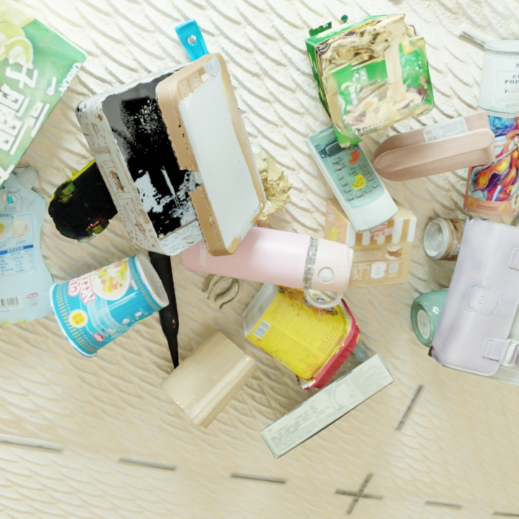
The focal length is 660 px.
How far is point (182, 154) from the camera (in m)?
0.600
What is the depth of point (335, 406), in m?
0.886
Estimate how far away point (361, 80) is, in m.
0.683
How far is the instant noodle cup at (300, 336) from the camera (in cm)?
87.0
